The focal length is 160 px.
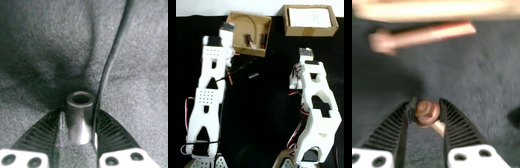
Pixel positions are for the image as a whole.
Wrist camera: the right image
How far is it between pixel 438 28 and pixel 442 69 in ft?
0.096

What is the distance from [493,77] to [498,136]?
0.175 ft

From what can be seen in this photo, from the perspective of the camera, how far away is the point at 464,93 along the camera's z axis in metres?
0.125

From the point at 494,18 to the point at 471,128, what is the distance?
0.074 meters

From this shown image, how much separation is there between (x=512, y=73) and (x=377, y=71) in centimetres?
10.1

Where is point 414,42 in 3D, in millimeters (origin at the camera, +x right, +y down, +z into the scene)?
(-15, -29, 112)

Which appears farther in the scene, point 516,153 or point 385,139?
point 516,153

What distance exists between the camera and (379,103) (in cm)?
12.9

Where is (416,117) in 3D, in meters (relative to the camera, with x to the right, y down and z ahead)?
(-0.014, 0.024, 0.116)

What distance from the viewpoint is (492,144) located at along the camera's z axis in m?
0.141

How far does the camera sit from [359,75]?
0.405 ft

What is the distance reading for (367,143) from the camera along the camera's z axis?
79 mm

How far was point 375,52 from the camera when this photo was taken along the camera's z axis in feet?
0.386

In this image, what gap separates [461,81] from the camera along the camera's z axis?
0.398 ft

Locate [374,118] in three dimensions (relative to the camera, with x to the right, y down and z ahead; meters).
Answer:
(-0.051, 0.029, 0.133)

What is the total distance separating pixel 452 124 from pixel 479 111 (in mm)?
42

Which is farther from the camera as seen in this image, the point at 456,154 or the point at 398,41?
the point at 398,41

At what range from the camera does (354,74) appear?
123 millimetres

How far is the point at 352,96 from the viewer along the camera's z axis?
0.422 ft

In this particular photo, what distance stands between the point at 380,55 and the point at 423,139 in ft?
0.258

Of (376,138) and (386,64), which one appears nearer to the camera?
(376,138)
